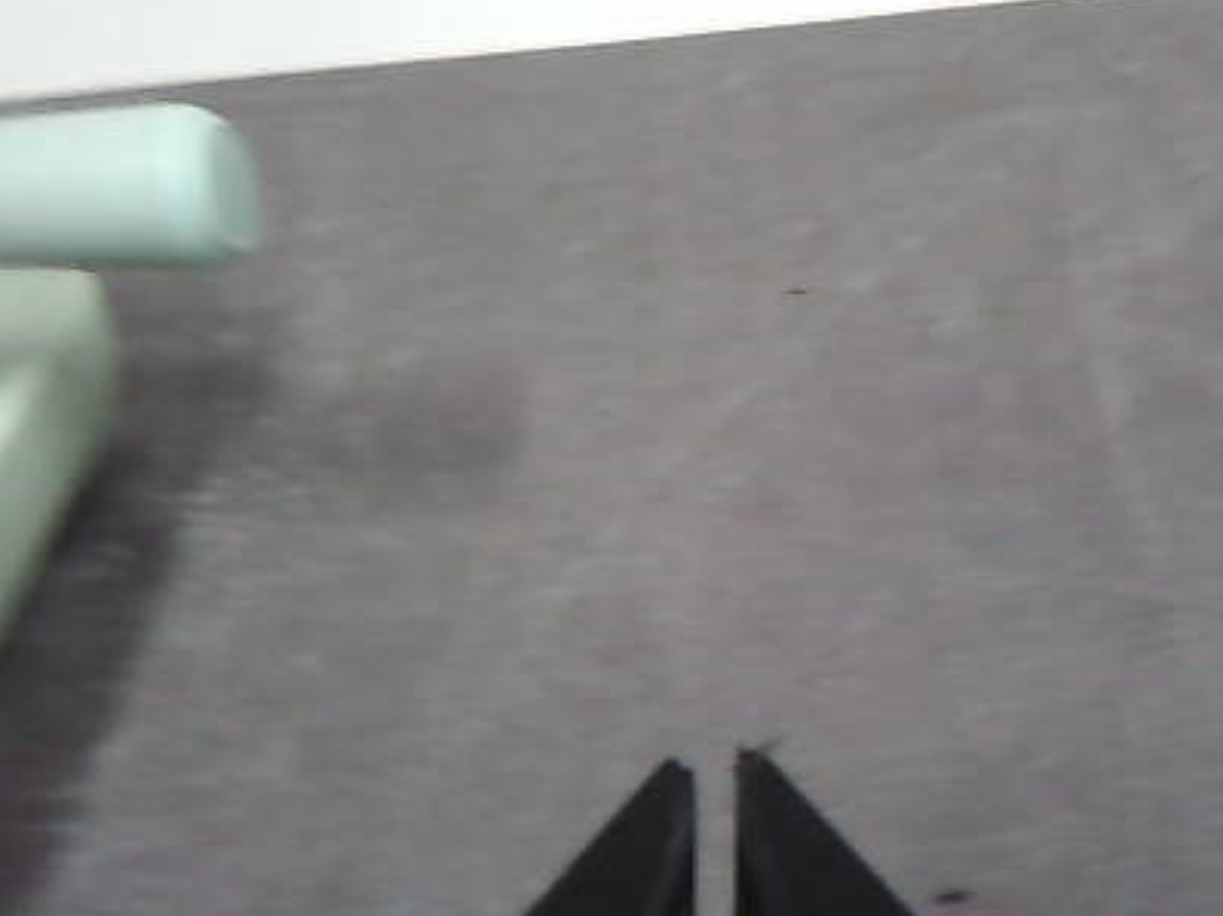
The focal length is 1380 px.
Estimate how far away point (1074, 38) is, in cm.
63.1
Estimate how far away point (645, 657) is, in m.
0.31
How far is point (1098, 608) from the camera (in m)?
0.31
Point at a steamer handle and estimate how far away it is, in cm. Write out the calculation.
Position in the image: (29, 188)
Edges: (13, 118), (21, 264)
Span in the image = √((21 − 13)² + (264 − 118)²) = 146 px
Actual span ≈ 2.8 cm
Distance from the camera = focal length × actual span ÷ span in the image = 1380 × 2.8 ÷ 146 = 26.5 cm
